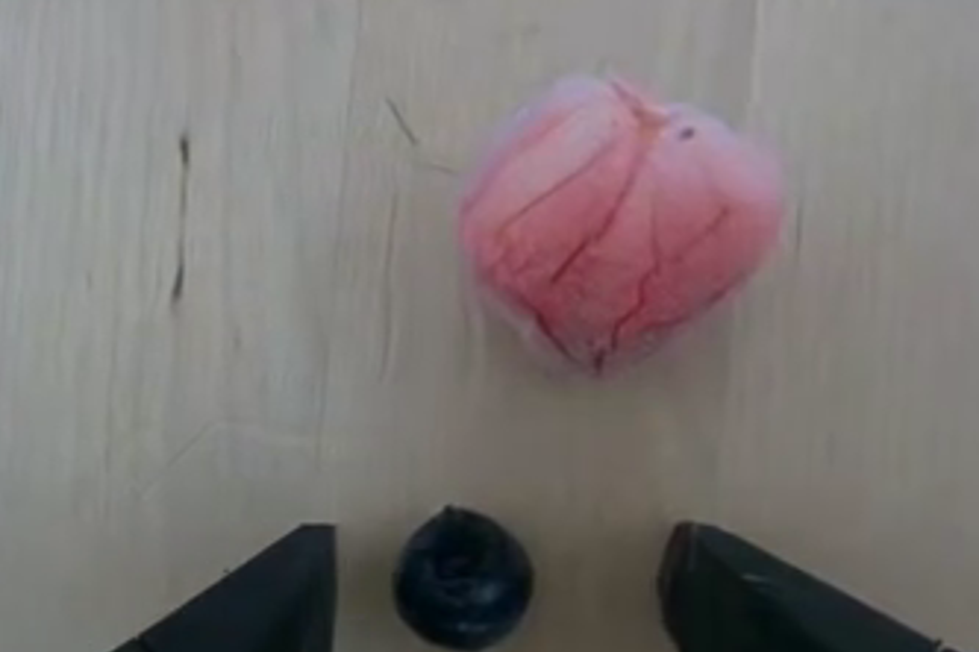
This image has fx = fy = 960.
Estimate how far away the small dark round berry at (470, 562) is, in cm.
10.4
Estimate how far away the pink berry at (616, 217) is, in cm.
9.0
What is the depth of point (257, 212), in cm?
11.3
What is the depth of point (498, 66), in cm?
11.1
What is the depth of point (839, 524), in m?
0.106
